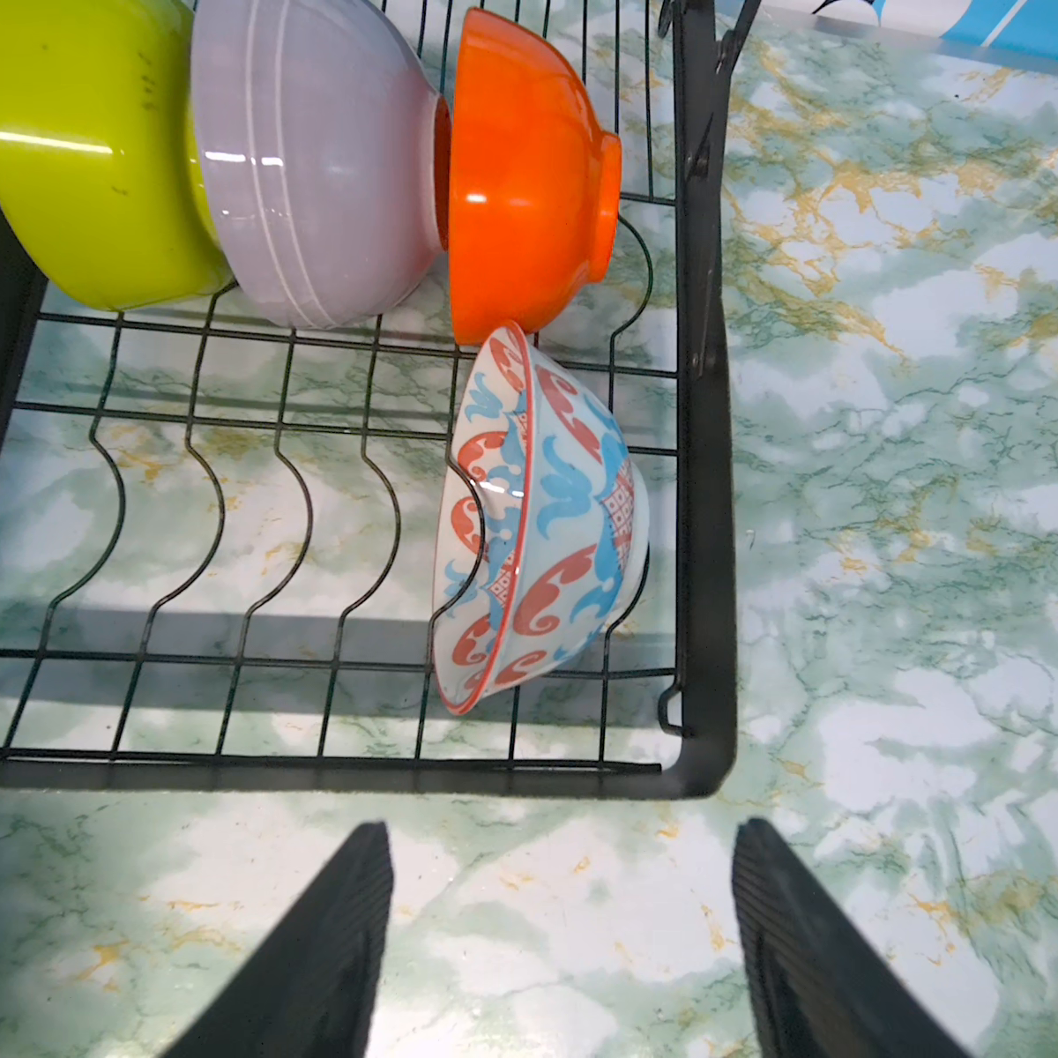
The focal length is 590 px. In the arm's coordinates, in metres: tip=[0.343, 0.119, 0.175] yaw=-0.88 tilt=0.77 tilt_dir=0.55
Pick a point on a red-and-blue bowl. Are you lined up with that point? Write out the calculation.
Red-and-blue bowl: pixel (534, 522)
Going straight down, the gripper lands at: (500, 779)
Offset right in the picture ~ 0.002 m
Offset up in the picture ~ 0.063 m
Picture right, in the arm's axes = (cos(yaw), sin(yaw)) = (cos(-0.88), sin(-0.88)) = (0.637, -0.771)
Picture up, in the arm's axes = (-sin(yaw), cos(yaw)) = (0.771, 0.637)
Move = offset right * picture right + offset up * picture up = 0.002 * (0.637, -0.771) + 0.063 * (0.771, 0.637) = (0.050, 0.039) m
Goal = tip + move = (0.343, 0.119) + (0.050, 0.039) = (0.393, 0.158) m
Distance to move = sqrt(0.050**2 + 0.039**2) = 0.063 m
Lined up (within 0.02 m)? 0.063 >= 0.02, so no
